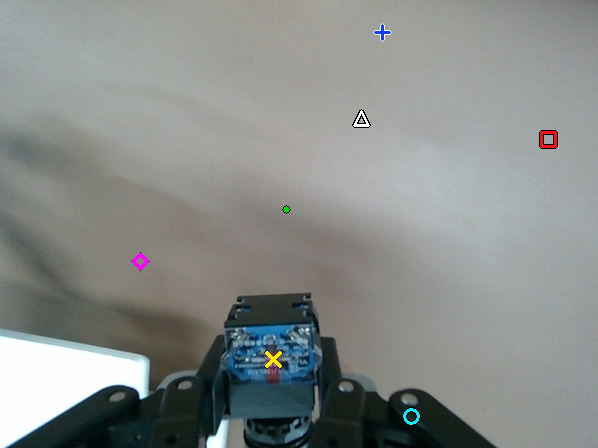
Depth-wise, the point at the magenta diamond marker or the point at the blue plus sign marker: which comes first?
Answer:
The point at the blue plus sign marker
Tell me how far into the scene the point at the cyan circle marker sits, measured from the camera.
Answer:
10.1 centimetres
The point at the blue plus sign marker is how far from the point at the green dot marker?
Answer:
20.2 centimetres
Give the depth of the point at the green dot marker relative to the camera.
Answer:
39.0 centimetres
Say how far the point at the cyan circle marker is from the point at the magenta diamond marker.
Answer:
40.0 centimetres
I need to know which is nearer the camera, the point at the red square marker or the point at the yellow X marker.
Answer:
The point at the yellow X marker
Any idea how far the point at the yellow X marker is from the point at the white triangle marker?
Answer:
29.3 centimetres
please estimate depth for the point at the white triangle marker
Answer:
36.6 centimetres
